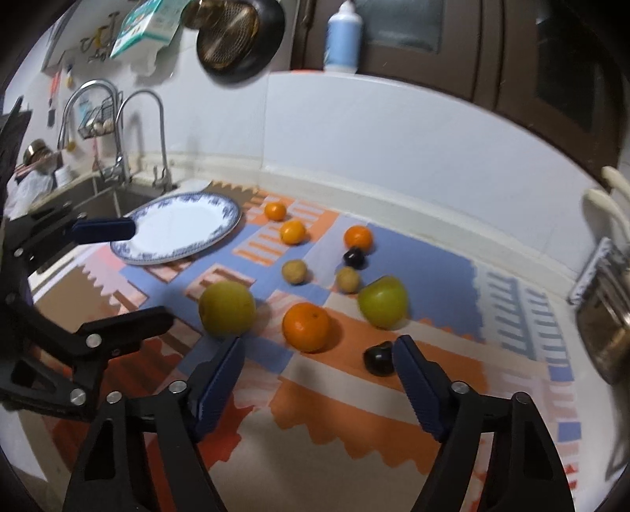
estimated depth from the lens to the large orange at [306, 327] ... 18.0 centimetres
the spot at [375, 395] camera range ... 16.8 centimetres
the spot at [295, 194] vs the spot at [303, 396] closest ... the spot at [303, 396]
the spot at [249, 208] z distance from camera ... 39.2 centimetres
